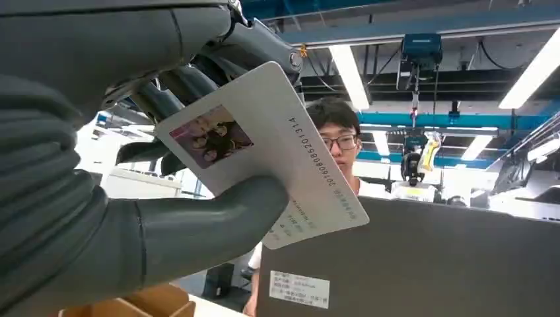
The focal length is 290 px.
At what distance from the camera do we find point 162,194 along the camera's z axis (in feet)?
2.101

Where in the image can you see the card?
[264, 155]
